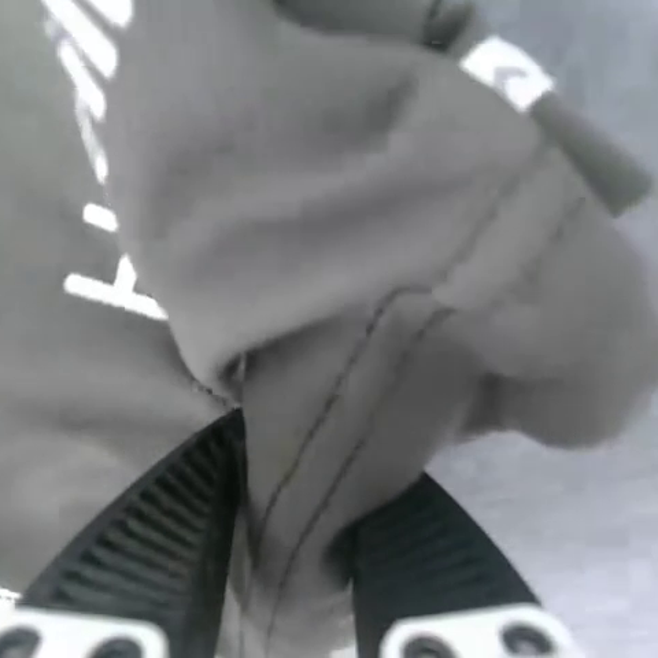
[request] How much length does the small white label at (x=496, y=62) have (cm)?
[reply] 1.4 cm
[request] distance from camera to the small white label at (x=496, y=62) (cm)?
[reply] 10.2 cm
